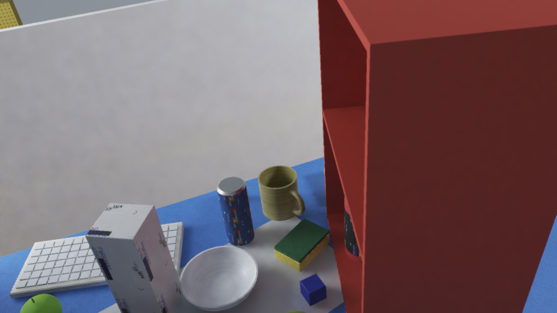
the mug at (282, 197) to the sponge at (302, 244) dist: 0.110 metres
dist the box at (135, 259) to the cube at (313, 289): 0.280 metres
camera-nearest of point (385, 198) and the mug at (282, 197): Point (385, 198)
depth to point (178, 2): 1.007 metres
